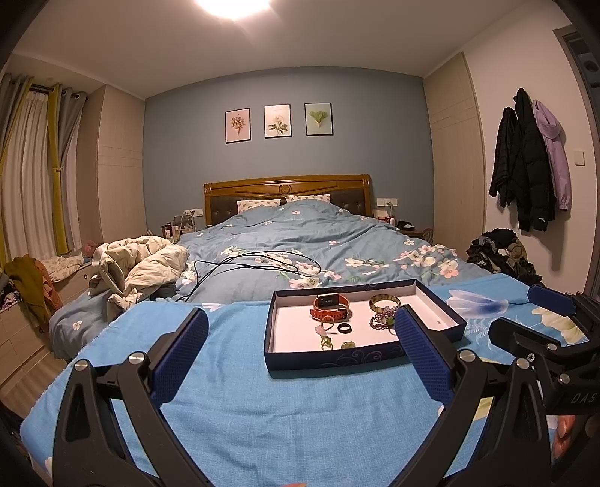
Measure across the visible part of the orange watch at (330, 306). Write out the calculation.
True size ~ 6.8 cm
Endpoints: (313, 306), (349, 306)
Apparent size = 349 - 313 = 36 px
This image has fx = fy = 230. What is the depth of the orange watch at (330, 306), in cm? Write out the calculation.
Distance from the camera = focal length * true size / apparent size = 230 * 6.8 / 36 = 43.4 cm
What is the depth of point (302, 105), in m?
2.243
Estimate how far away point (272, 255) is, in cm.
95.0
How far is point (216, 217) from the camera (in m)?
2.397
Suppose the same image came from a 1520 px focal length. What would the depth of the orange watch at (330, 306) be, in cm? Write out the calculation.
Distance from the camera = focal length * true size / apparent size = 1520 * 6.8 / 36 = 287.1 cm
